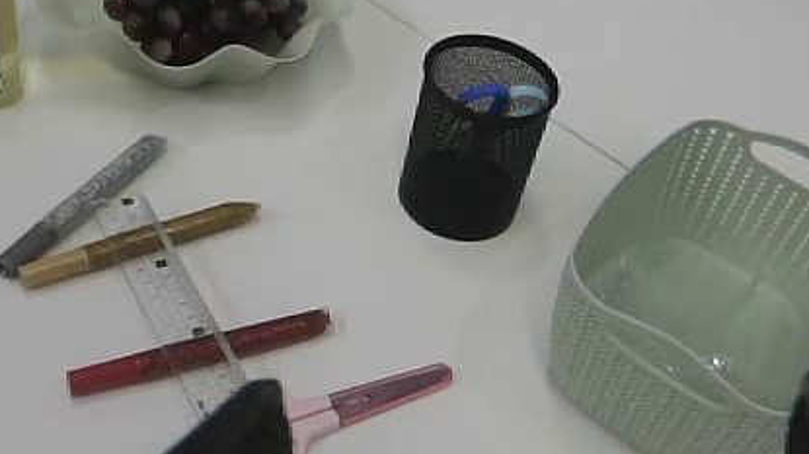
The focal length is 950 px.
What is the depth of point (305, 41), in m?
0.640
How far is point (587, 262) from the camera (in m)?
0.532
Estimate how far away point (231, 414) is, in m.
0.106
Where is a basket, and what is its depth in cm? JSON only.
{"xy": [718, 283], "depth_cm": 63.6}
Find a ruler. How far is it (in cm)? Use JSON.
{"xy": [172, 302], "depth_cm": 49.6}
